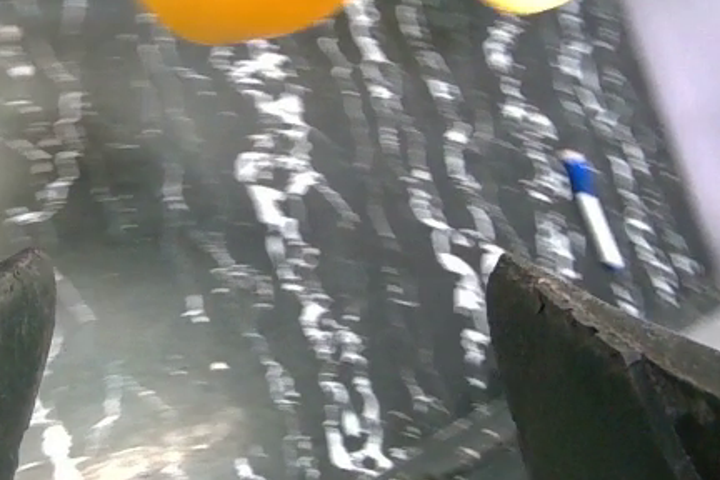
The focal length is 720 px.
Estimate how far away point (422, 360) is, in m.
0.49
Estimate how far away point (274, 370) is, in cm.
42.9
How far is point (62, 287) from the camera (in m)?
0.37
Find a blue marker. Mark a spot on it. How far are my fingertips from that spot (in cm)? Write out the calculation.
Where the fingertips would meet: pixel (268, 259), depth ≈ 14.9 cm
Blue marker: pixel (575, 165), depth ≈ 64.0 cm
Forward = object depth - fingertip depth = 64.0 - 14.9 = 49.1 cm
Right of the fingertips ≈ 26.6 cm
Down from the fingertips ≈ -2.5 cm
Total distance = √(forward² + right² + down²) = √(49.1² + 26.6² + (-2.5)²) = 55.9 cm
